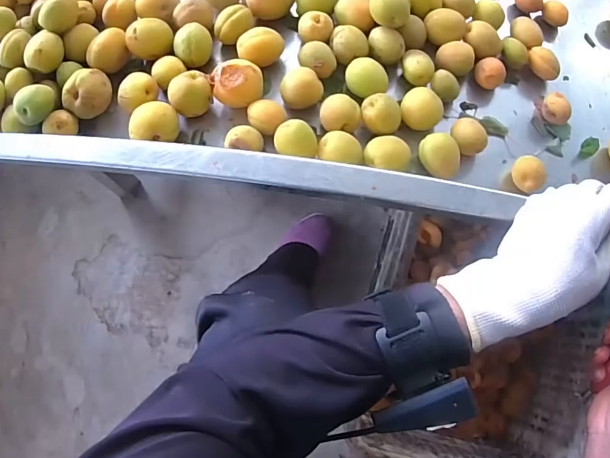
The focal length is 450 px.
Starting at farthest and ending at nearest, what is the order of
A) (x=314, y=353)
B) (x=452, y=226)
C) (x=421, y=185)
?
(x=452, y=226)
(x=421, y=185)
(x=314, y=353)

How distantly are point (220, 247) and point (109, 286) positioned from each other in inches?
8.93

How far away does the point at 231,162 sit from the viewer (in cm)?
35.4

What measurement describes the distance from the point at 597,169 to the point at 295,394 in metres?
0.401

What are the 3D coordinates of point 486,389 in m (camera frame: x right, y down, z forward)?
(0.307, 0.261, 0.671)

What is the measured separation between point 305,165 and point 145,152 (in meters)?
0.135

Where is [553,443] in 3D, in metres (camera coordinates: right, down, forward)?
(0.385, 0.316, 0.551)

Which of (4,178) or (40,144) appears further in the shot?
(4,178)

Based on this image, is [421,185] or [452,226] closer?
[421,185]

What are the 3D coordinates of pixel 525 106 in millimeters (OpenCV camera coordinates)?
(237, -131, 427)

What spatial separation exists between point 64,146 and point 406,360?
13.19 inches

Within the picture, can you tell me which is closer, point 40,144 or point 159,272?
point 40,144

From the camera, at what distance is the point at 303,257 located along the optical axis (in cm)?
57.8

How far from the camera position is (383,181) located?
1.146ft

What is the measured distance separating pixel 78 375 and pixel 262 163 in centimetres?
65.7

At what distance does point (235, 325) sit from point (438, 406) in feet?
0.525

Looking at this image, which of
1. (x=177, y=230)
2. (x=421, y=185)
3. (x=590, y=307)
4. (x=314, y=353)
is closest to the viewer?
(x=314, y=353)

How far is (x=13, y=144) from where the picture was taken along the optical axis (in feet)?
1.187

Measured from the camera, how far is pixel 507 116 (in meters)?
0.421

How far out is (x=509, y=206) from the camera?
0.348 metres

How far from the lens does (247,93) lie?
38.5cm

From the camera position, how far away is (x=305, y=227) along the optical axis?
0.780 meters

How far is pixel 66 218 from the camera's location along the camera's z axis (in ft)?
2.637
